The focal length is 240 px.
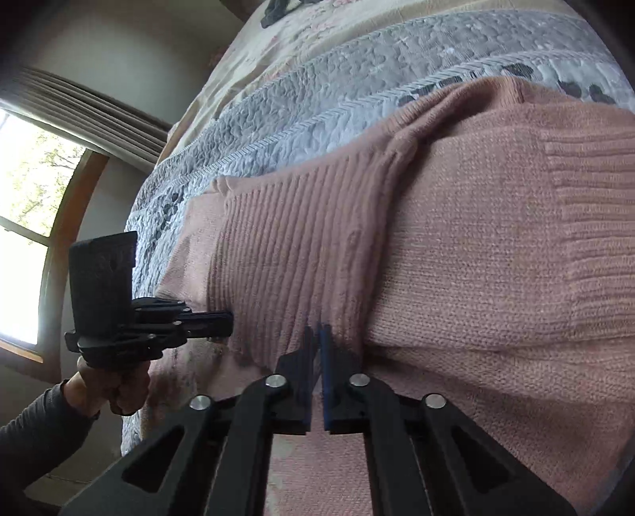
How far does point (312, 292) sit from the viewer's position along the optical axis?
130 millimetres

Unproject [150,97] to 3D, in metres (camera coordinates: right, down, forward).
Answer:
(-1.096, -1.136, 0.998)

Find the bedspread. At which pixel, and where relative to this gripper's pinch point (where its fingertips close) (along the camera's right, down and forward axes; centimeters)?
(277, 118), offset (-6.1, -26.2, 17.9)

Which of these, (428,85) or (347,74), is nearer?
(428,85)

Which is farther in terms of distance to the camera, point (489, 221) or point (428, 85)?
point (428, 85)

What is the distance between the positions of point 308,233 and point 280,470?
0.490 ft

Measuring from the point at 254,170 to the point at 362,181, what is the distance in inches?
8.61

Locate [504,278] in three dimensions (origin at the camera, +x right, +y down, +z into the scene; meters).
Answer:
(0.069, 0.003, 0.070)

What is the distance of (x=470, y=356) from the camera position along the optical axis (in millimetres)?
75

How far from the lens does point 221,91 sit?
0.55m

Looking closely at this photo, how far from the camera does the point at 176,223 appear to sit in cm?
38.2

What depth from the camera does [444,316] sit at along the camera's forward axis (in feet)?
0.28

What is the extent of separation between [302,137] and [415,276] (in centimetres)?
21.5

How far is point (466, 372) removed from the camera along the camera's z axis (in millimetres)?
74

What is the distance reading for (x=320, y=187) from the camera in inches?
5.75

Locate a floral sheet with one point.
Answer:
(317, 43)

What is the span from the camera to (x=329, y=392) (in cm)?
7.6

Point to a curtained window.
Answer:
(31, 198)

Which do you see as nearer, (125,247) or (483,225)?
(483,225)

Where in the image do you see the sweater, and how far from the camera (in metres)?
(496,245), 0.077 metres

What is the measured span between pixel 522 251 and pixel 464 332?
38 millimetres
